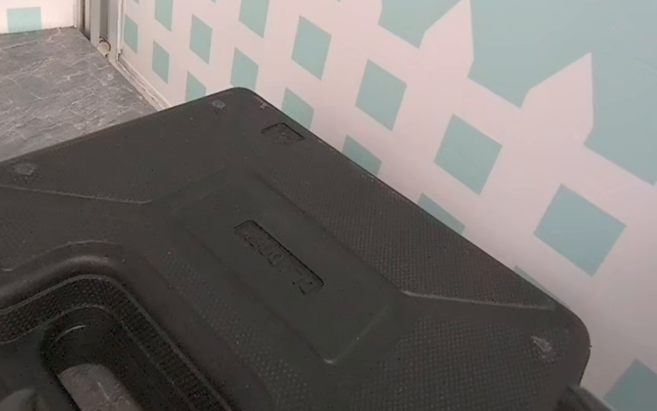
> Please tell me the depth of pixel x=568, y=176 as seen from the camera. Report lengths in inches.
9.7 inches
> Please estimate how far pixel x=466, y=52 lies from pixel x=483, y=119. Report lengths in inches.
1.3 inches
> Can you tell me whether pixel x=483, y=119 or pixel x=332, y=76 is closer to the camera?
pixel x=483, y=119
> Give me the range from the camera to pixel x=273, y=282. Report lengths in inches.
8.2 inches
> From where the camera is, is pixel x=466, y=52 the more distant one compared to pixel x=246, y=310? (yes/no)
yes
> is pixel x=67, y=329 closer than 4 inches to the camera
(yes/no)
no
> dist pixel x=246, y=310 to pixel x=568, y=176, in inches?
6.2 inches
